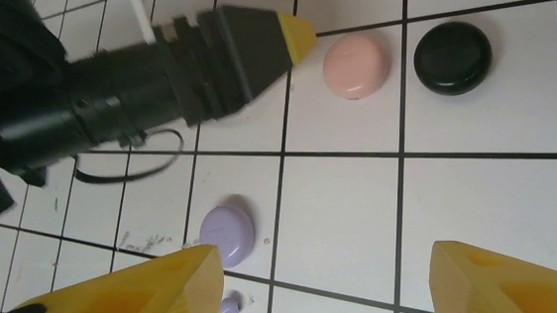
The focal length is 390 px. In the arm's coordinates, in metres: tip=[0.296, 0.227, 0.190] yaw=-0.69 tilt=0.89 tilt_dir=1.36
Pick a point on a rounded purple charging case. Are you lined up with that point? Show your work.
Rounded purple charging case: at (228, 226)
Where the gripper would land, going straight down: (467, 245)
Offset right in the image: about -0.175 m
Offset up in the image: about 0.017 m
Image right, in the arm's axes = (cos(yaw), sin(yaw)) = (cos(-0.69), sin(-0.69)) = (0.771, -0.637)
Image up, in the arm's axes = (-sin(yaw), cos(yaw)) = (0.637, 0.771)
Move = offset right * image right + offset up * image up = -0.175 * (0.771, -0.637) + 0.017 * (0.637, 0.771) = (-0.124, 0.125) m
New position = tip + move = (0.296, 0.227) + (-0.124, 0.125) = (0.172, 0.352) m
Length of the move = sqrt((-0.124)^2 + 0.125^2) = 0.176 m
Lined up (within 0.02 m)? 0.176 >= 0.02, so no
